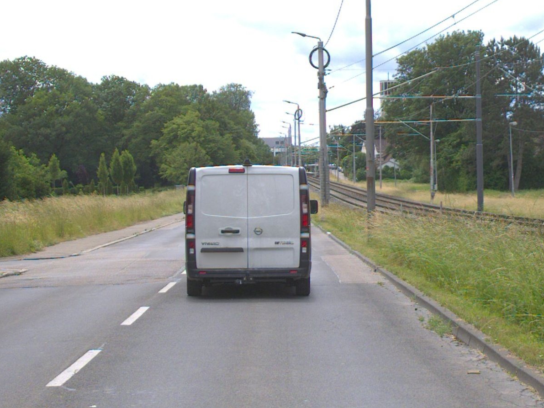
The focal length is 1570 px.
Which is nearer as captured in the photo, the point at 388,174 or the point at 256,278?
the point at 256,278

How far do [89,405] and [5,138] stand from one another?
207 feet

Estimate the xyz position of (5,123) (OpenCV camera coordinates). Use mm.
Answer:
(-12516, -3767, 73678)

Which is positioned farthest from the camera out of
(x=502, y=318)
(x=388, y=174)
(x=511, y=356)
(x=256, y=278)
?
(x=388, y=174)

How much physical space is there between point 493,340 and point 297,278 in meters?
6.73

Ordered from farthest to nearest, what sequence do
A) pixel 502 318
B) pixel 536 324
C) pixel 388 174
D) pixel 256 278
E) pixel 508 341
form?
pixel 388 174 > pixel 256 278 > pixel 502 318 > pixel 536 324 > pixel 508 341

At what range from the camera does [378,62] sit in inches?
1595

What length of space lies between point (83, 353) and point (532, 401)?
207 inches

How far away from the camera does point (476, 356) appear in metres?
14.9

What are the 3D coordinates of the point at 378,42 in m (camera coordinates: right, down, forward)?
(2.78, -4.16, 40.54)

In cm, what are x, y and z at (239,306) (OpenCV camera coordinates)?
(-45, 139, 2147)

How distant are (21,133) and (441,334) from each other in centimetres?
5838

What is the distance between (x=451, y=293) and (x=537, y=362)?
8.82 m

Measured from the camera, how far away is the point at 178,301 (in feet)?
73.9

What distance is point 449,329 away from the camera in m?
17.6

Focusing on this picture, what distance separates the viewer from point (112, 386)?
12542mm

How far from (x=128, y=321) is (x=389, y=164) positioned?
22.3 metres

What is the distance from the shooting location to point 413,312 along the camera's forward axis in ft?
65.7

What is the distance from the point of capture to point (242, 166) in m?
22.2

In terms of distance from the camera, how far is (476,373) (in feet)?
44.5

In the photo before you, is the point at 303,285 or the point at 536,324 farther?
the point at 303,285

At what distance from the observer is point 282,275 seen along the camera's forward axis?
2188cm
